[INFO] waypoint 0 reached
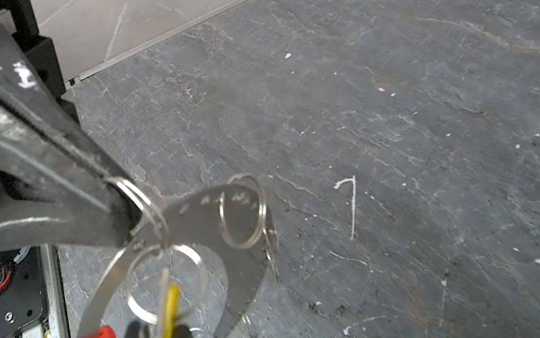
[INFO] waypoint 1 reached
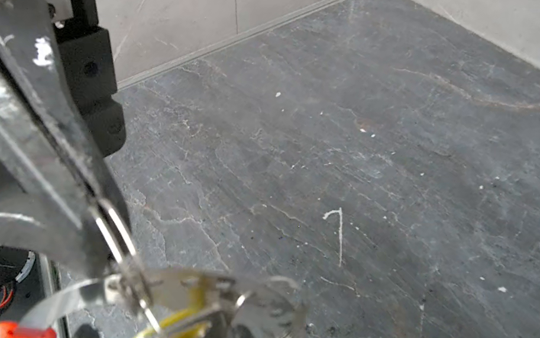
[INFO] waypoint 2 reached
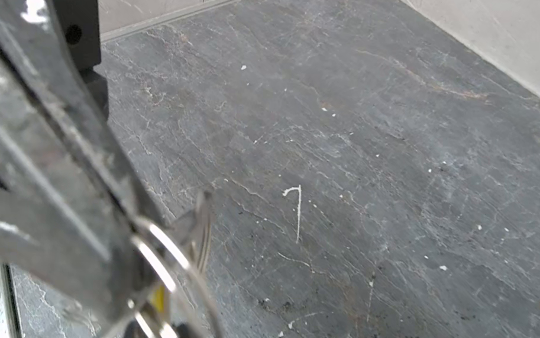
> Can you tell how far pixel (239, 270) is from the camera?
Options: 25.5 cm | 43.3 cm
43.3 cm
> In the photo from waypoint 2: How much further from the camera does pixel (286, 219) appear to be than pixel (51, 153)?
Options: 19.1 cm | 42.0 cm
42.0 cm
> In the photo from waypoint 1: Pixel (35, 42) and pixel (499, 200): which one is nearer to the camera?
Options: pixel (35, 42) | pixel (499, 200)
pixel (35, 42)
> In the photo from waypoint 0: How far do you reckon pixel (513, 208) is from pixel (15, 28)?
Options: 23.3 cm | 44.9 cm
44.9 cm
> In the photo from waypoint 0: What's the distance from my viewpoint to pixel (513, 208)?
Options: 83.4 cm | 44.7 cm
44.7 cm
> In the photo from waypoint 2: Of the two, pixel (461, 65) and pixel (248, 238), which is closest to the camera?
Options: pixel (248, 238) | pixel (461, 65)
pixel (248, 238)
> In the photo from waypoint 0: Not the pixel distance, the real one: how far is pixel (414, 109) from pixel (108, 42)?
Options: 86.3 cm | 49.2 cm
49.2 cm
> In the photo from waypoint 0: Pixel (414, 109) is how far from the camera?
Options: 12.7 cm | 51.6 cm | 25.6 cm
51.6 cm
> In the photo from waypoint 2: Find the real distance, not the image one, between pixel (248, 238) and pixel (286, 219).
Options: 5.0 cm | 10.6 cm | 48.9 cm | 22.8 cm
5.0 cm
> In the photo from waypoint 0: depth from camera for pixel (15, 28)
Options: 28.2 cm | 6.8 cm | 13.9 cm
13.9 cm
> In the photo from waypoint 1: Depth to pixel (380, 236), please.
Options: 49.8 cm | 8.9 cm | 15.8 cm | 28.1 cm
49.8 cm
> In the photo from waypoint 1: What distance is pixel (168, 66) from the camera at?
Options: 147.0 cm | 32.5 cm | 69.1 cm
69.1 cm
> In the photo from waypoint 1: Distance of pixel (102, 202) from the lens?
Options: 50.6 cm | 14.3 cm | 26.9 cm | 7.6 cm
7.6 cm
